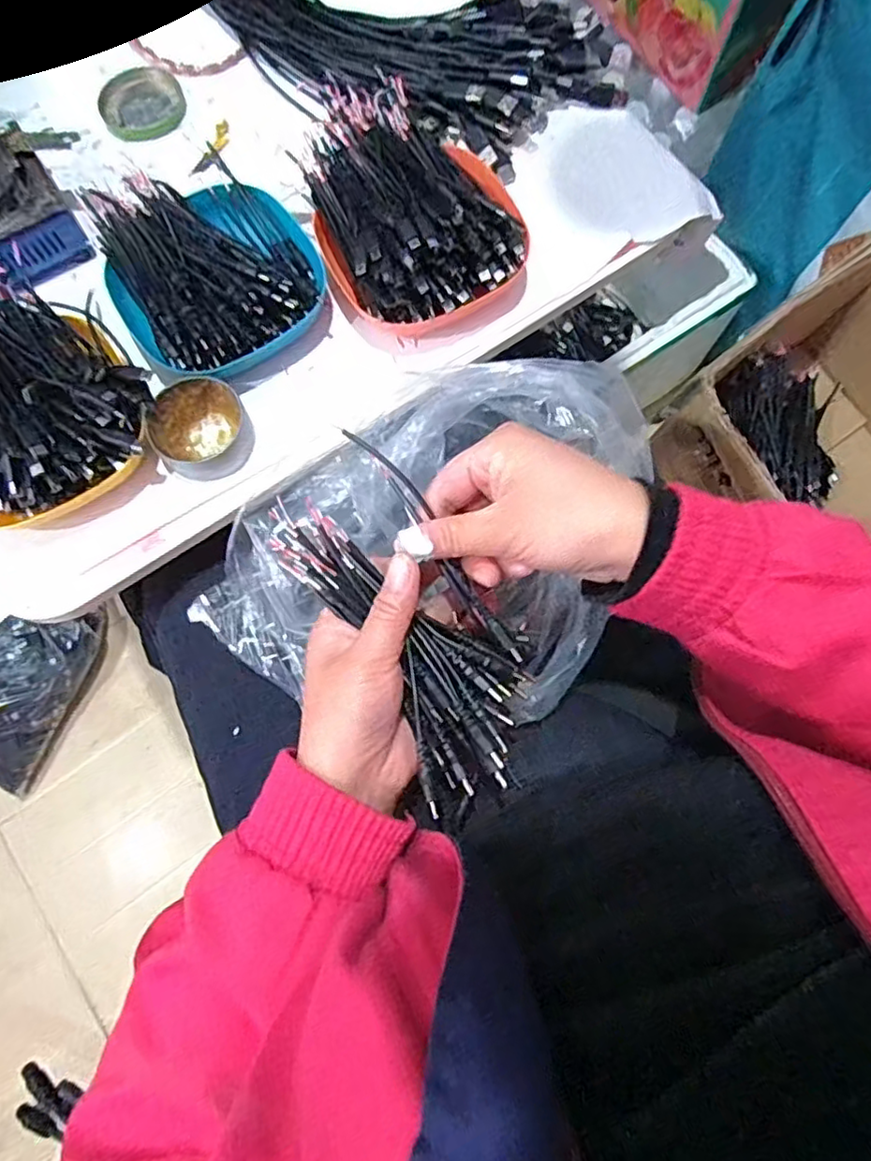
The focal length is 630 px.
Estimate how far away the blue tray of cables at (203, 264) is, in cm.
44.2
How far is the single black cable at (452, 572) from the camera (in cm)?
33.1
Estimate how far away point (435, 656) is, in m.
0.314
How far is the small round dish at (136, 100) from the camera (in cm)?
51.7
